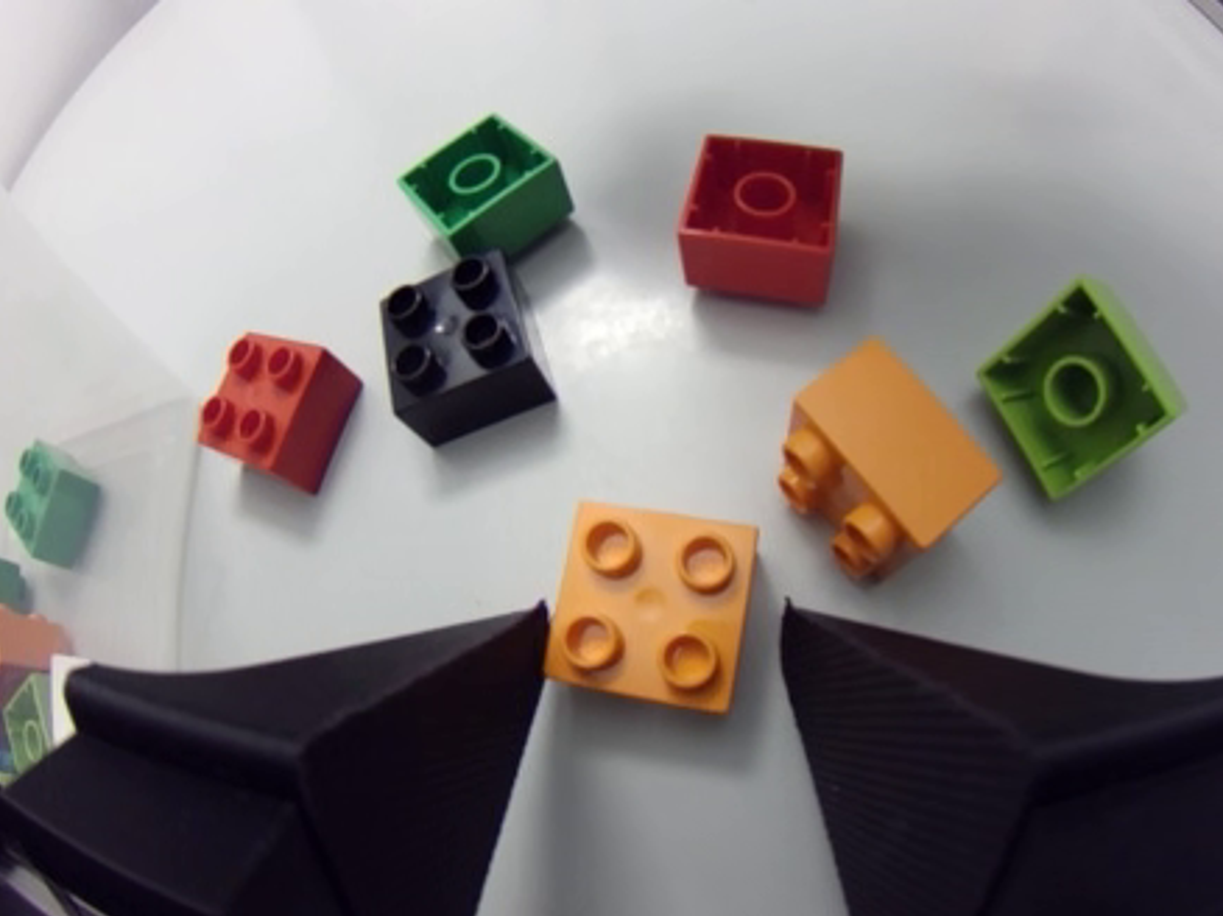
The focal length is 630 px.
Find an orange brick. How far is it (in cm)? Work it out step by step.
Location: (646, 604)
Edges: (559, 588), (743, 622)
Size in pixels = √((743 − 559)² + (622 − 588)²) = 187 px
True size ≈ 3.2 cm
Distance from the camera = focal length × true size / size in pixels = 630 × 3.2 / 187 = 10.8 cm
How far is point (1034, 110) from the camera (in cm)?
15.8
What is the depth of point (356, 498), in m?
0.136
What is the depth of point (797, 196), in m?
0.133
